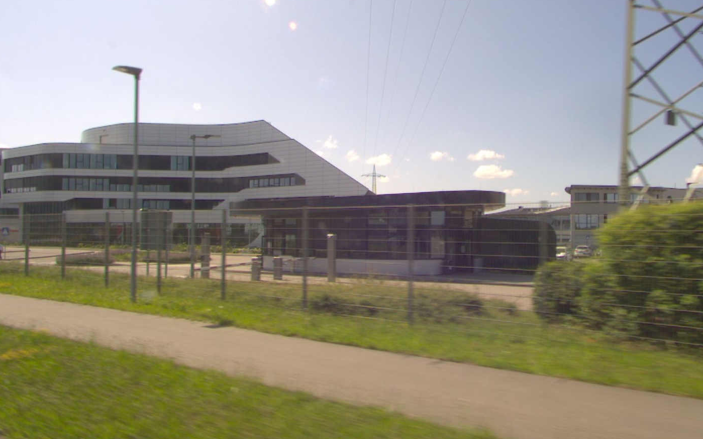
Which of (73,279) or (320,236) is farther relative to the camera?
(73,279)

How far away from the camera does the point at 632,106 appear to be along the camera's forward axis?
1016 centimetres

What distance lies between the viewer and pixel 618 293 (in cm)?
804

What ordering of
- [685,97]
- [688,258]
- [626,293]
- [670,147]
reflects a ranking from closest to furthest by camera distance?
[688,258] < [626,293] < [670,147] < [685,97]

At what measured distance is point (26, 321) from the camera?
30.0 ft

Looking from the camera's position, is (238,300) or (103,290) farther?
(103,290)

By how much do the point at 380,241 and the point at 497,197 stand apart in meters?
22.5

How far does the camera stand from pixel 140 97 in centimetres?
1174

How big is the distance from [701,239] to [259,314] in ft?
24.5

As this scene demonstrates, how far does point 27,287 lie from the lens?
46.3ft

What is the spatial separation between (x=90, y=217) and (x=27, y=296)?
129 inches

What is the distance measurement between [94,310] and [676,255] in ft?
34.8

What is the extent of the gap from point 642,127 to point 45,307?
1337 centimetres

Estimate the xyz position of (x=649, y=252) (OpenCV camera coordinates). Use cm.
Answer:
(458, 48, 723)

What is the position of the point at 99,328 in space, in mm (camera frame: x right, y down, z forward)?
(-4086, 1724, 8555)

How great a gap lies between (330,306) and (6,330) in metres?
5.25

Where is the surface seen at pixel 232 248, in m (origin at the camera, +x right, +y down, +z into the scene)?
(-2.69, 0.64, 11.62)

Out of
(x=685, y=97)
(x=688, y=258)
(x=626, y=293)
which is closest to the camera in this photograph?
(x=688, y=258)

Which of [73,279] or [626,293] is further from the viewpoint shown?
[73,279]

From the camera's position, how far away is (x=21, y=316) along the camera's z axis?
967 centimetres

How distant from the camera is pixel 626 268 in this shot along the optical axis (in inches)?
295

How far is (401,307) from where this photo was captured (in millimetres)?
10011

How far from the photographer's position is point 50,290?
518 inches
